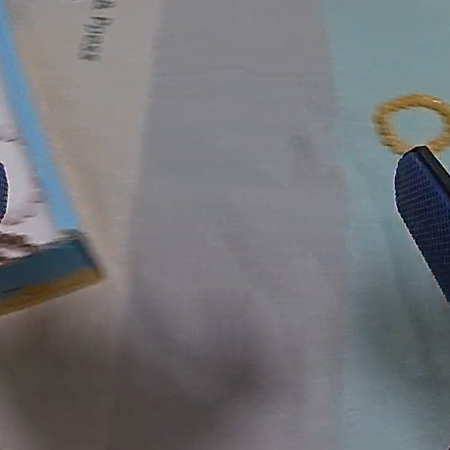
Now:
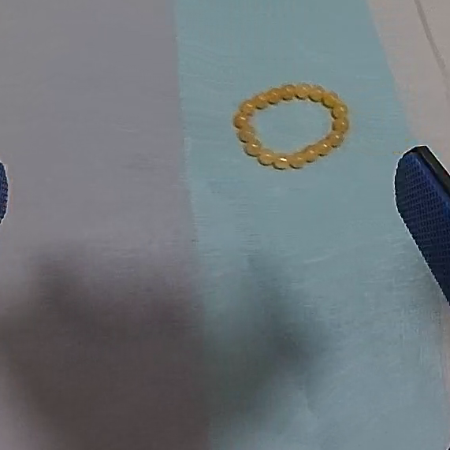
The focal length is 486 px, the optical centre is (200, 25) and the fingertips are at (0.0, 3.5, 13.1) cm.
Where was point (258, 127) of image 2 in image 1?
[392, 124]
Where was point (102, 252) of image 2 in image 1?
[267, 210]
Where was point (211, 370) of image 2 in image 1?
[350, 324]
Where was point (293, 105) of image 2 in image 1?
[417, 110]
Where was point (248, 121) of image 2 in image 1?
[385, 119]
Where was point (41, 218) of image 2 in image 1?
[217, 179]
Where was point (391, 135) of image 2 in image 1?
out of view
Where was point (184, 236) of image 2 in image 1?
[337, 203]
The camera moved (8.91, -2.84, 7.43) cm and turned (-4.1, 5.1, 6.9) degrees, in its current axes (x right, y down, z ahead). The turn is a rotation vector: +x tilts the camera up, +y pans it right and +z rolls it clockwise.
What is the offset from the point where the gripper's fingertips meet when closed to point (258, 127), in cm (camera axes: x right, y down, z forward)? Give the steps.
In image 1: (392, 124)
Lens distortion: too large to triangulate
Estimated depth: about 29.5 cm
Right of the camera = (x - centre x) * depth / focal length = (258 - 200) * 29.5 / 486 = 3.5 cm
Down from the camera = (y - centre y) * depth / focal length = (127 - 25) * 29.5 / 486 = 6.2 cm
From the fingertips = (right, down, depth) - fingertips = (3.5, 6.2, 29.5) - (0.0, 3.5, 13.1) = (3.5, 2.7, 16.4) cm
Between the fingers? no
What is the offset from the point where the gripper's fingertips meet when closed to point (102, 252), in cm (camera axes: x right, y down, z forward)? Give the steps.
In image 1: (267, 210)
Lens distortion: too large to triangulate
Estimated depth: about 24.5 cm
Right of the camera: about -5.4 cm
Down from the camera: about 12.6 cm
From the fingertips = (right, down, depth) - fingertips = (-5.4, 12.6, 24.5) - (0.0, 3.5, 13.1) = (-5.4, 9.1, 11.4) cm
Between the fingers? no
